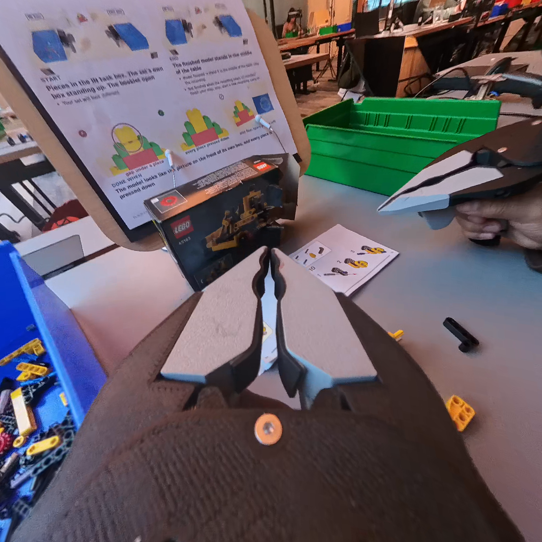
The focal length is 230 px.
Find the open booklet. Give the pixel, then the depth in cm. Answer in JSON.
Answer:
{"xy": [343, 259], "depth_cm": 30.7}

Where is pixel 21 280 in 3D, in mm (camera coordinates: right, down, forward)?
(-215, 8, 196)

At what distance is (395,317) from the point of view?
242 millimetres

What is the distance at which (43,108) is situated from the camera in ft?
0.719

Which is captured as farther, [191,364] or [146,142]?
[146,142]

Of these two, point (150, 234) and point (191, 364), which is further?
point (150, 234)

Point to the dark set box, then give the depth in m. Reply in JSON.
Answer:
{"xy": [225, 223], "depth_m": 0.256}

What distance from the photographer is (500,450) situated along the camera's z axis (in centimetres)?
16.1

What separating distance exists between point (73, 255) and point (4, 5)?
0.985 ft

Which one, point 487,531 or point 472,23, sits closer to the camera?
point 487,531

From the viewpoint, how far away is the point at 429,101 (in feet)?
1.437

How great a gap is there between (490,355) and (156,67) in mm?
458

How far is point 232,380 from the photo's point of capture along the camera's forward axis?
69mm

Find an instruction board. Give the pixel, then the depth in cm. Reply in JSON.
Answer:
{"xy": [146, 102], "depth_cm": 26.3}

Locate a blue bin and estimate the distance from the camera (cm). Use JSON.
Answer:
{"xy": [38, 352], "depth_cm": 25.6}

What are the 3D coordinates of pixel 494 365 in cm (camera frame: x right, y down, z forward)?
(19.5, 8.2, 19.9)

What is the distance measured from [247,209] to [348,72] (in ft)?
10.700

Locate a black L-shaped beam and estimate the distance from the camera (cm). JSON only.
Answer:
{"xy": [464, 334], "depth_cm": 21.5}

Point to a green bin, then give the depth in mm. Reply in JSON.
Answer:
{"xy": [396, 146], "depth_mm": 342}

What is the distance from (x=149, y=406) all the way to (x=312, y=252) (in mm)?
287

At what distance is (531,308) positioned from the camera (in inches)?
9.07

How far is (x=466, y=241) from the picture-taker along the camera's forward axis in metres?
0.306

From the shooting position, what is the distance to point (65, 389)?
4.89 inches
